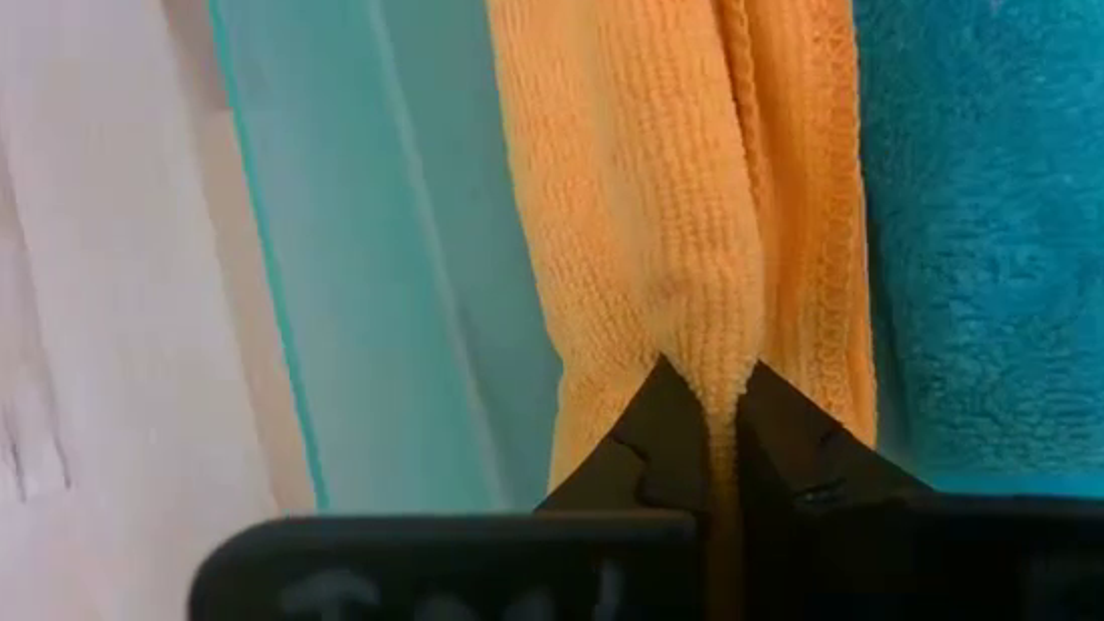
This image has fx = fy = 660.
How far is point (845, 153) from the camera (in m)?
0.114
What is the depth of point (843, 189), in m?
0.113
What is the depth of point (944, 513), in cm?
3.7
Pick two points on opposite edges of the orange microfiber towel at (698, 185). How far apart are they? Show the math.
Physical size ≈ 6.1 cm
Opposite edges: (520, 205), (857, 168)
Apparent size = √((857 - 520)² + (205 - 168)²) = 339 px
